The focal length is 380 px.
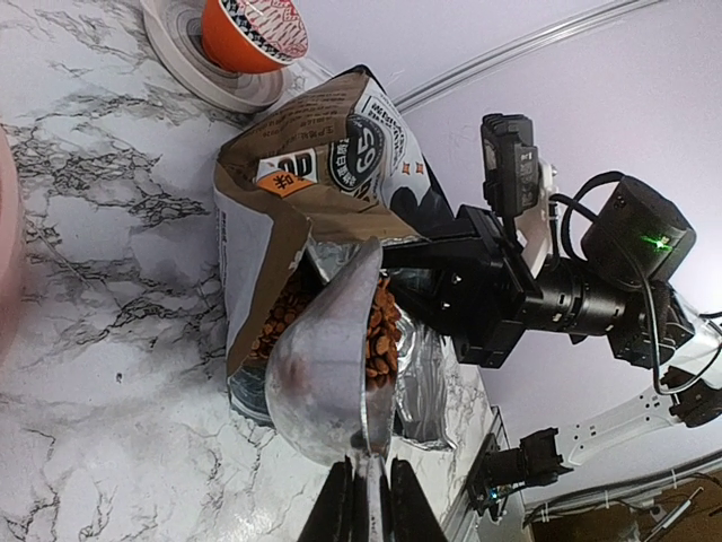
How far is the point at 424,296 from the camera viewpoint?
248mm

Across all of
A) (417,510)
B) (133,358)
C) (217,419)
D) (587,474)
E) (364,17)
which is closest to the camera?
(417,510)

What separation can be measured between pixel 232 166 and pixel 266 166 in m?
0.06

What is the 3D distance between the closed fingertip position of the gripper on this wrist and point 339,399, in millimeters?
24

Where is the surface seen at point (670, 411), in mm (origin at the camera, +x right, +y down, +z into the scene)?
(399, 175, 372)

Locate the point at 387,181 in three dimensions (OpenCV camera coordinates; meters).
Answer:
(0.018, -0.088, 0.338)

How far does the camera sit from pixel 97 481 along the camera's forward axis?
0.14m

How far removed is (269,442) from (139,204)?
0.600 ft

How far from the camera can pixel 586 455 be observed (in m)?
0.46

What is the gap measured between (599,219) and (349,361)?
0.682 ft

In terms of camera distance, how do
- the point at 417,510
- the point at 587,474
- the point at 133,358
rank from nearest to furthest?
the point at 417,510 → the point at 133,358 → the point at 587,474

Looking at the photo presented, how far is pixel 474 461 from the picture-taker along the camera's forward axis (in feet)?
1.82

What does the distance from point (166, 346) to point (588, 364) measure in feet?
2.53

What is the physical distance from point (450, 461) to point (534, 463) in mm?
151

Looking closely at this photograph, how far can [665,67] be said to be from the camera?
1.898ft

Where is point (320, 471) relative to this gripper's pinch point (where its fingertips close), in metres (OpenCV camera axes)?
(-0.038, 0.099, 0.180)

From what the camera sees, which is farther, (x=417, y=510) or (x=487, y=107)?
(x=487, y=107)

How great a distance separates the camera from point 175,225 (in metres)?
0.24

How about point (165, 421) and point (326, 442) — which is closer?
point (326, 442)

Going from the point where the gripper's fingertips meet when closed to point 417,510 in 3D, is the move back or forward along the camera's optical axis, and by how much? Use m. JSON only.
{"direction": "back", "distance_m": 0.026}

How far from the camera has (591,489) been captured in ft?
2.21

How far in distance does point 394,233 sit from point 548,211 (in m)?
0.09

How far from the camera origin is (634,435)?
1.337 feet

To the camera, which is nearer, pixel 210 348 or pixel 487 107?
pixel 210 348

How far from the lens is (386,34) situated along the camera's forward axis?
601 mm

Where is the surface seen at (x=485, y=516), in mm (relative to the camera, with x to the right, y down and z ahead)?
(191, 387, 517)

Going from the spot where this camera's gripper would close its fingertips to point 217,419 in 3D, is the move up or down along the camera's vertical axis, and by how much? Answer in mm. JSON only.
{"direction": "down", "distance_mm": 35}
